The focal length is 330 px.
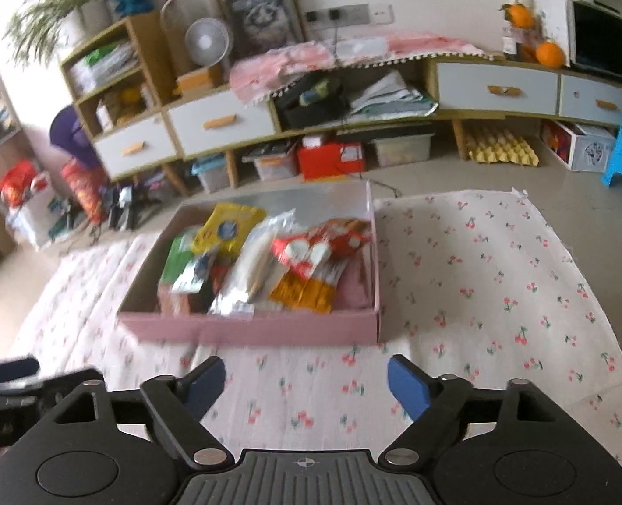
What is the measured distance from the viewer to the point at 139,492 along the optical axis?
0.039 metres

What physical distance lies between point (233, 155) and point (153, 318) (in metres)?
0.996

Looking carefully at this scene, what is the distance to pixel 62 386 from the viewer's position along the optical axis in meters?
0.123

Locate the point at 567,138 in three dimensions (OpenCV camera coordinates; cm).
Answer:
(97.4, -46.4, 90.7)

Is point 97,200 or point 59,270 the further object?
point 97,200

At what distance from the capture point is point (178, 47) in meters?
0.965

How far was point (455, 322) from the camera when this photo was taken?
0.257 meters

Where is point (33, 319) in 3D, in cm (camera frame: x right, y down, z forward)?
(-45.7, 9.7, 38.6)

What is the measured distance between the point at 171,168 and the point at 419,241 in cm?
114.5

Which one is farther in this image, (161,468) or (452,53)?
(452,53)

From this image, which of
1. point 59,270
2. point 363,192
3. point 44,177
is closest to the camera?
point 363,192

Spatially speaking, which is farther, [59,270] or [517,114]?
[517,114]

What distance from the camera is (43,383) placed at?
0.373 feet

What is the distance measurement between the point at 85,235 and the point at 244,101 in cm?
102.2

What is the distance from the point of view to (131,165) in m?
1.158

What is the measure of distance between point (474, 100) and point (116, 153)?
1330mm

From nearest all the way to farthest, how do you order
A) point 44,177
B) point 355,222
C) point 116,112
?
point 355,222 → point 116,112 → point 44,177

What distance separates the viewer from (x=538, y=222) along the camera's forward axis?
1.036 feet

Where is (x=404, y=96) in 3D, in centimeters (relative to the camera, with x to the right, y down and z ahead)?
(30.0, -51.1, 94.5)

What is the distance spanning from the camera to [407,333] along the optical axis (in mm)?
262

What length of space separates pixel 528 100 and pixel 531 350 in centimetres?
104.3

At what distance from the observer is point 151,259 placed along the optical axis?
0.344 m

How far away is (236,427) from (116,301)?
25.6 centimetres
